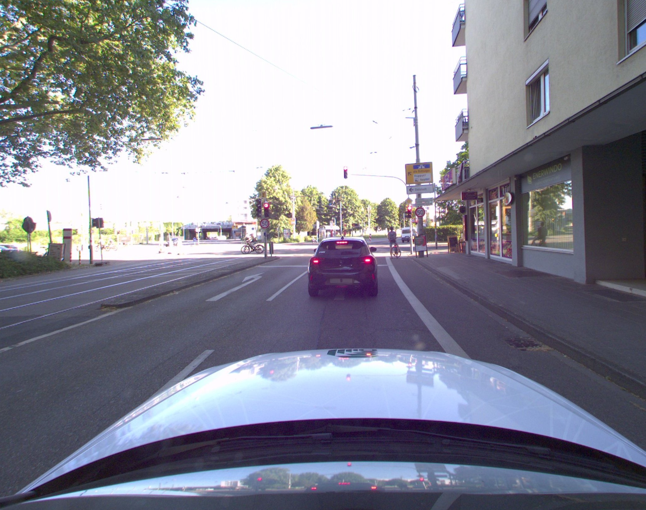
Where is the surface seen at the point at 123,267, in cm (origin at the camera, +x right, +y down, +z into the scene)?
(-1069, 59, 1749)

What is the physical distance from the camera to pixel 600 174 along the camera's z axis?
6.35 m

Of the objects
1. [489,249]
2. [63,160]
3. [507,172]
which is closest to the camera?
[507,172]

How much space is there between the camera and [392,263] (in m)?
14.8

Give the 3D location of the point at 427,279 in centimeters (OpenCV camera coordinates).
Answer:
(336, 77, 949)

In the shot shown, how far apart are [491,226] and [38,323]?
14.4 metres

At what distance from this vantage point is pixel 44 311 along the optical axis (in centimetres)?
685

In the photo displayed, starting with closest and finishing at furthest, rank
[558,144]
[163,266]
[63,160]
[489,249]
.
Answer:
[558,144]
[489,249]
[163,266]
[63,160]

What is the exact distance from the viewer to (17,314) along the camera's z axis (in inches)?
267

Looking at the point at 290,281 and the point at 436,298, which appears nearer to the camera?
the point at 436,298

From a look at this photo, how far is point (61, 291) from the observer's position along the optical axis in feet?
31.6

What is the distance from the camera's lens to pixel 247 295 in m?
7.92

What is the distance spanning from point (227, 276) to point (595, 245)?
11.1 meters

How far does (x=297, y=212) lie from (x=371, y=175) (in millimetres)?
45380

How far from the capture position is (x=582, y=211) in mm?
6512

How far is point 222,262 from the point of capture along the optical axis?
58.7ft

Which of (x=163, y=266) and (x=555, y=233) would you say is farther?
(x=163, y=266)

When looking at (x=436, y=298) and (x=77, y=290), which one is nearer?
(x=436, y=298)

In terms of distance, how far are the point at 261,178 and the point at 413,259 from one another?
47552 mm

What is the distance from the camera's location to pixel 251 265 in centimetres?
1433

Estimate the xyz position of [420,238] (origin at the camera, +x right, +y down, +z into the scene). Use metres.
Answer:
(12.45, -2.13, 37.28)

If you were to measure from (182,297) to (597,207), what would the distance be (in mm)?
10108

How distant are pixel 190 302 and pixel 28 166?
18444 mm
